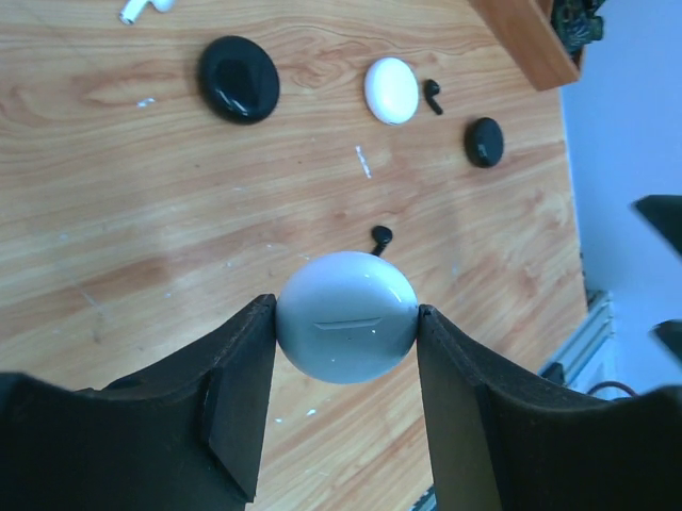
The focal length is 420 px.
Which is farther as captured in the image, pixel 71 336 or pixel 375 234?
pixel 375 234

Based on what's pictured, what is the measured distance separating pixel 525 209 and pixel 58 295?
0.459 metres

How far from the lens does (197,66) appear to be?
0.771 ft

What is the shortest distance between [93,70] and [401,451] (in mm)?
340

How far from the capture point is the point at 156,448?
0.057 metres

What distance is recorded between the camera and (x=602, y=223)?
642 mm

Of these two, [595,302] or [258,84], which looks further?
[595,302]

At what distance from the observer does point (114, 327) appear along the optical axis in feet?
0.687

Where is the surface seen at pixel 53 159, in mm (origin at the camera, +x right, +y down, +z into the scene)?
(-137, -47, 192)

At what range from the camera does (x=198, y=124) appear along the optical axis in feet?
0.774

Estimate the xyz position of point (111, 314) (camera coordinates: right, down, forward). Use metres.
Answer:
(-0.119, 0.028, 0.209)

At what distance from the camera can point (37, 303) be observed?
0.620 ft

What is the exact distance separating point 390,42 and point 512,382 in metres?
0.327

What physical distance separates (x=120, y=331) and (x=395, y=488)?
25.7cm

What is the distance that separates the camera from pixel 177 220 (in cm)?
22.9

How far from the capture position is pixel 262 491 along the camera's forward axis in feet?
0.868

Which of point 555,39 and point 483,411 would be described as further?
point 555,39
